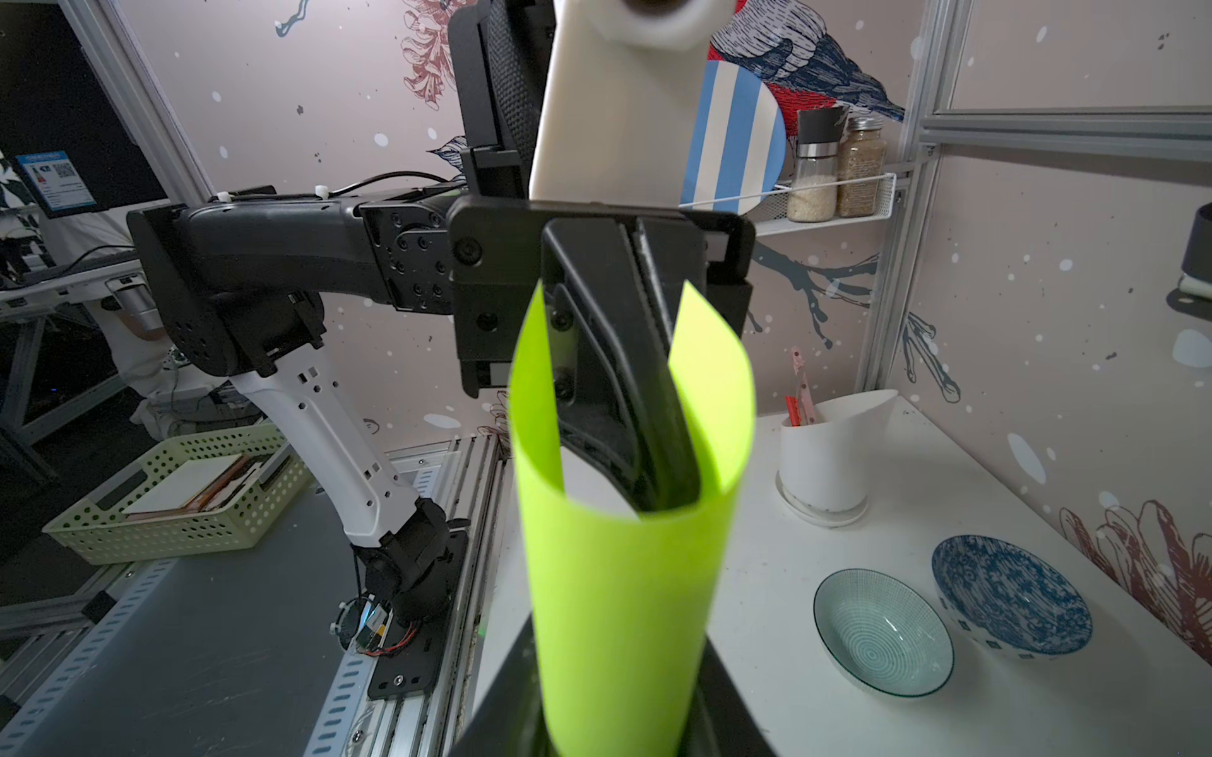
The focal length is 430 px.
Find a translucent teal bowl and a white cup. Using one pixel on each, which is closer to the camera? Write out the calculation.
Translucent teal bowl: pixel (881, 629), depth ≈ 42.5 cm
White cup: pixel (831, 450), depth ≈ 50.1 cm
Depths: 42.5 < 50.1
Closer: translucent teal bowl
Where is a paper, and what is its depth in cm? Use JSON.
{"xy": [196, 474], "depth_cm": 76.4}
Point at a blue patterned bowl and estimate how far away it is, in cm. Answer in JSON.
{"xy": [1012, 603], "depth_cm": 44.2}
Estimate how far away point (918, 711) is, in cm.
38.9
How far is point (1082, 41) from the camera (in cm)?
44.0
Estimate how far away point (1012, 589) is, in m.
0.447
